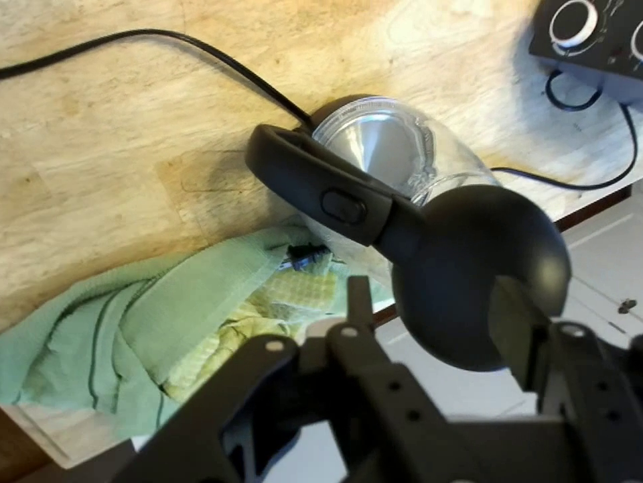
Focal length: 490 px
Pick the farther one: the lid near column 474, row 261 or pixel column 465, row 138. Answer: Pixel column 465, row 138
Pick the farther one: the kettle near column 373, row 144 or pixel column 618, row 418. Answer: The kettle near column 373, row 144
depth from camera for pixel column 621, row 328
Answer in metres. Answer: 1.600 m
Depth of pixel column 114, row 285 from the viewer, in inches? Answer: 18.6 in
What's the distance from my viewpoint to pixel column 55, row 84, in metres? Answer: 0.409 m
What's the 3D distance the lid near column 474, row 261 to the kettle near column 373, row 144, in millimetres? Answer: 208 mm
